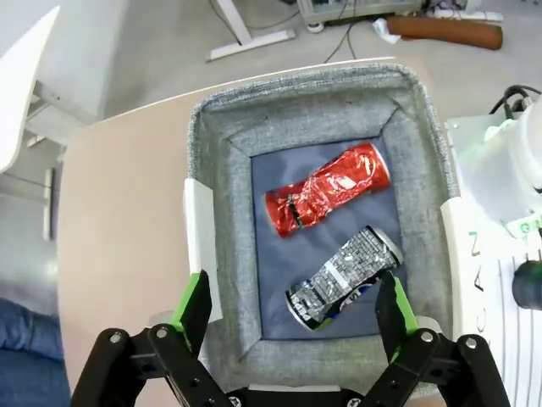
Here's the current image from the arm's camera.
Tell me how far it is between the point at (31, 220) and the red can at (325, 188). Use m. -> 1.755m.
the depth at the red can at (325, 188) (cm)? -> 30.5cm.
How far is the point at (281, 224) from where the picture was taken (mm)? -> 313mm.
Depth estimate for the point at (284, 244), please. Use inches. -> 12.8in.
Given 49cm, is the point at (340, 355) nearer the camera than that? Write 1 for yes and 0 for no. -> 1
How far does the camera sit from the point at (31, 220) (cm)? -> 138.9cm.
